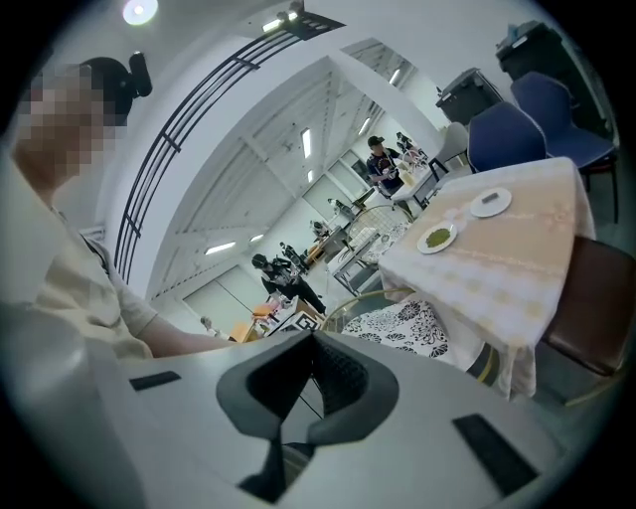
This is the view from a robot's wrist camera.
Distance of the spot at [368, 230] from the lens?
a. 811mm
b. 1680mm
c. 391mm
b
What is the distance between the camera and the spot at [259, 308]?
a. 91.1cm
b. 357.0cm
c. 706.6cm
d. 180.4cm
b
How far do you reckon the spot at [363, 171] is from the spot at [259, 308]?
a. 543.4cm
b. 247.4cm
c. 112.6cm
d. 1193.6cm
a
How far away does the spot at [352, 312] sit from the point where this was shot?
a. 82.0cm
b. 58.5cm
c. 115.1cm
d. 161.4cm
d
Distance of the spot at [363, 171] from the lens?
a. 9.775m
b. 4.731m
b
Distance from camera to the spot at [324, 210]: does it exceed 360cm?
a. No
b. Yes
b
